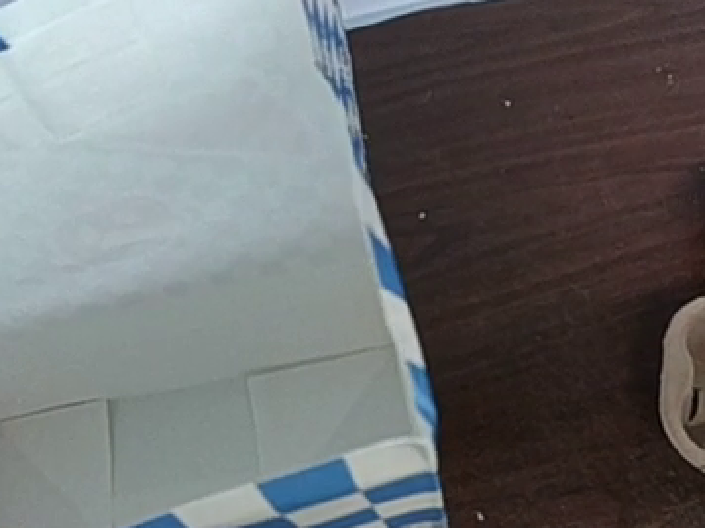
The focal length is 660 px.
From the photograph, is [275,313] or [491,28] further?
[491,28]

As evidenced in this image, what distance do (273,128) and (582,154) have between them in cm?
29.3

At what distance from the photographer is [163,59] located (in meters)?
0.19

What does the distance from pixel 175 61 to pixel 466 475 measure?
10.29 inches

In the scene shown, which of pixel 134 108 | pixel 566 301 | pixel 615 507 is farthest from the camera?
pixel 566 301

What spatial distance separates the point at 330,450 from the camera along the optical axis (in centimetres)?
36.3

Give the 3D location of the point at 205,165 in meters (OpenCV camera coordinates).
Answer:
(-0.054, -0.036, 0.238)

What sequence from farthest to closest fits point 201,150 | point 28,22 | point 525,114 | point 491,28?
1. point 491,28
2. point 525,114
3. point 201,150
4. point 28,22

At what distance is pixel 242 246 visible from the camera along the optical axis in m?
0.29

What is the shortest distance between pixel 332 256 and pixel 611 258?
201mm

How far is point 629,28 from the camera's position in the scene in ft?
1.71

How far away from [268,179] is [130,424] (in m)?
0.21

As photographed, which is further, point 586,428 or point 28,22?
point 586,428

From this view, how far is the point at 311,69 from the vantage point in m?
0.21

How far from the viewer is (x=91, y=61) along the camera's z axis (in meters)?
0.18

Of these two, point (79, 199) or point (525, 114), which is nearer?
point (79, 199)

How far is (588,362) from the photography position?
1.209 feet

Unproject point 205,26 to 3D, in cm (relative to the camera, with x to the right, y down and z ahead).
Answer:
(-4.5, -7.1, 18.7)

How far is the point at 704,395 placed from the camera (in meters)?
0.34

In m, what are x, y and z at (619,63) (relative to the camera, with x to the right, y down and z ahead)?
(0.215, -0.169, 0.498)

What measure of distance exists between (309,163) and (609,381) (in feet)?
0.74

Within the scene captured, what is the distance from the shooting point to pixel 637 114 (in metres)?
0.47

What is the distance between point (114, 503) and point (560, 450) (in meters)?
0.26
